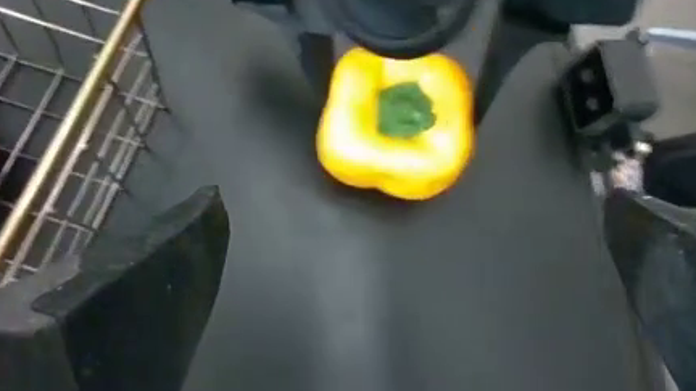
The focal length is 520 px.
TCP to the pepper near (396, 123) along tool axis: 0.129 meters
